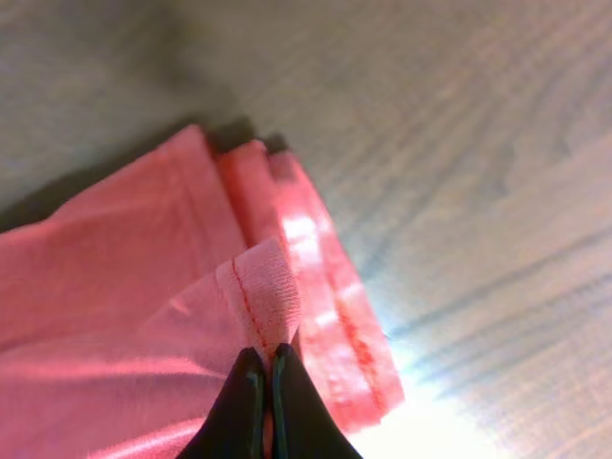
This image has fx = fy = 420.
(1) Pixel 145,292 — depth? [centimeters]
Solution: 17.7
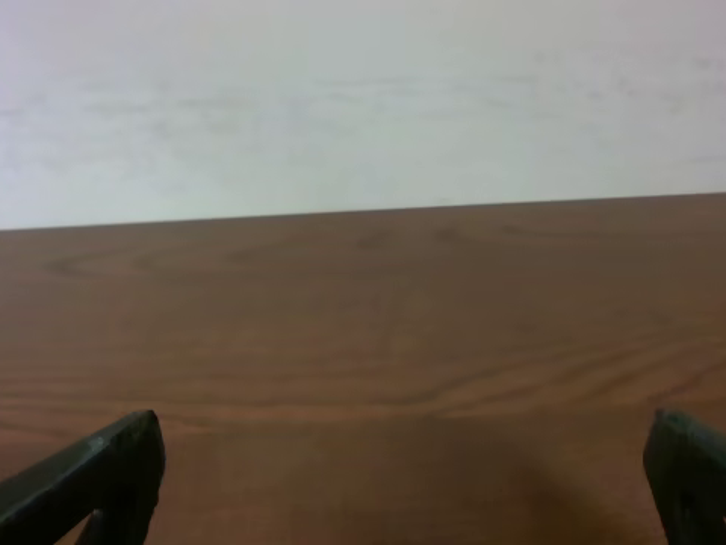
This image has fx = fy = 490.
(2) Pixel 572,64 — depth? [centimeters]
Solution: 52.2
